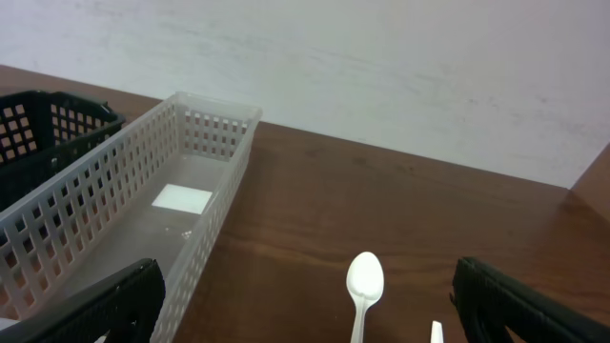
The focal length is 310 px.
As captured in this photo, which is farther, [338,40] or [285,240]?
[338,40]

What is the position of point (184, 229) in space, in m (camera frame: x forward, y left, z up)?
(0.333, 0.127, -0.064)

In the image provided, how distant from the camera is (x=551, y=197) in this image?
590mm

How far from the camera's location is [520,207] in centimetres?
53.1

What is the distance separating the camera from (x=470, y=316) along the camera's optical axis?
0.086 metres

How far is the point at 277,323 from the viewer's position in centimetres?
26.5

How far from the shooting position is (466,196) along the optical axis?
20.70 inches

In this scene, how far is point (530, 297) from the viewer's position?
0.220 feet

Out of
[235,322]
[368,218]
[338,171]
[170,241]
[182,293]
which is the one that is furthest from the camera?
[338,171]

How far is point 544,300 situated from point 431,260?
333 mm

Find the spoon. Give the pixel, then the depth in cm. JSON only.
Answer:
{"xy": [363, 285], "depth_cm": 31.0}

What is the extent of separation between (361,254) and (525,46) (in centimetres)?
46.6

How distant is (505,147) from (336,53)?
383 millimetres

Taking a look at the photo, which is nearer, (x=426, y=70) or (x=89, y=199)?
(x=89, y=199)

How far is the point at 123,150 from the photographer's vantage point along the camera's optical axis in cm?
31.4

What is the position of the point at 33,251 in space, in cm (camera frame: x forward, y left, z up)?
(23.4, 20.5, -6.2)

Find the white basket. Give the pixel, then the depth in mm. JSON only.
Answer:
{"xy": [143, 206], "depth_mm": 347}

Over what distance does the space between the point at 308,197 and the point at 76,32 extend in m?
0.522

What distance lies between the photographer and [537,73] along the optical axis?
536mm
